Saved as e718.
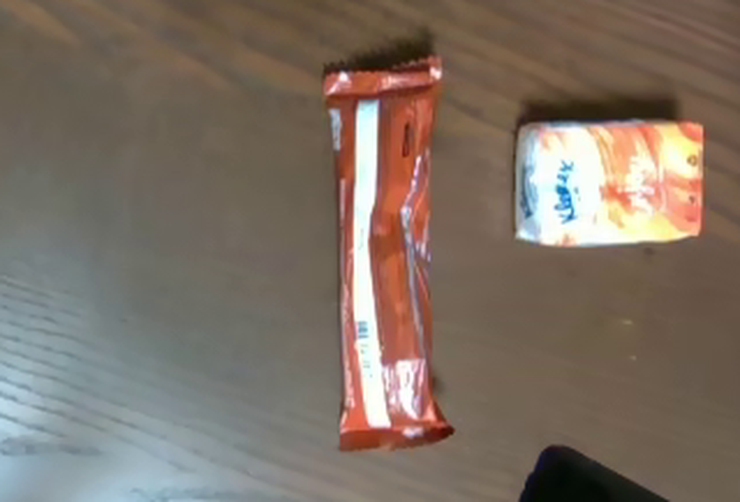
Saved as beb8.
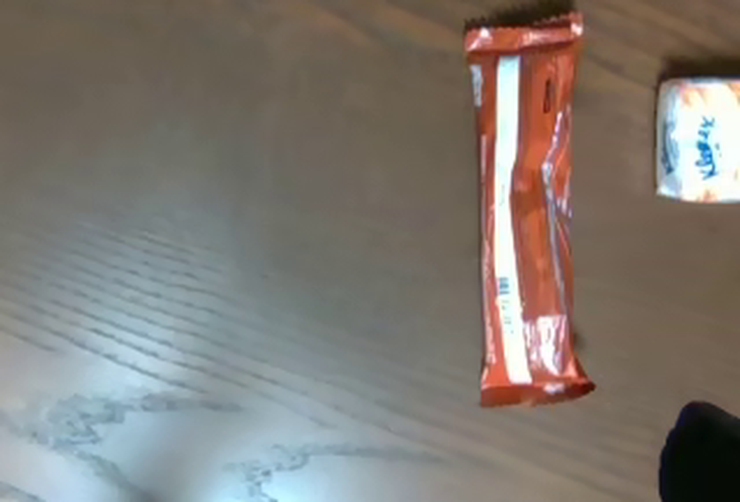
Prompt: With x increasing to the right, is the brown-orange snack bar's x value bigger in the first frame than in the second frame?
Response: no

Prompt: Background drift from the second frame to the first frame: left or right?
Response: left

